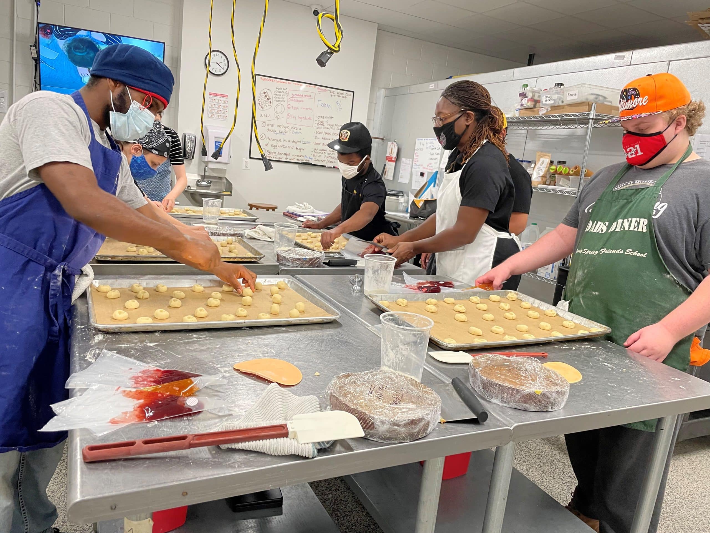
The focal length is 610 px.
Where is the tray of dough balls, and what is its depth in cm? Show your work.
Pixel: (202, 303)
Opposite edges: (89, 303), (338, 312)
Apparent size = √((338 − 89)² + (312 − 303)²) = 249 px
Actual size ≈ 66.3 cm
Depth = focal length × actual size / apparent size = 610 × 66.3 / 249 = 162.4 cm
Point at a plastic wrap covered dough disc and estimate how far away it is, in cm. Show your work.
Pixel: (387, 404)
Opposite edges: (329, 386), (439, 420)
Apparent size = √((439 − 329)² + (420 − 386)²) = 115 px
Actual size ≈ 20.2 cm
Depth = focal length × actual size / apparent size = 610 × 20.2 / 115 = 107.1 cm
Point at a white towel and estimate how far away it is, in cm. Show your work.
Pixel: (275, 414)
Opposite edges: (220, 430), (319, 410)
Apparent size = √((319 − 220)² + (430 − 410)²) = 101 px
Actual size ≈ 17.0 cm
Depth = focal length × actual size / apparent size = 610 × 17.0 / 101 = 102.7 cm
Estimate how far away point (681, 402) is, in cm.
132.8
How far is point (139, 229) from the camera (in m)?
1.399
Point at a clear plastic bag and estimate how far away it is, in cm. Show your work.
Pixel: (122, 408)
Opposite edges: (41, 429), (223, 401)
Apparent size = √((223 − 41)² + (429 − 401)²) = 184 px
Actual size ≈ 30.6 cm
Depth = focal length × actual size / apparent size = 610 × 30.6 / 184 = 101.4 cm
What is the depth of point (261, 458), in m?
0.947
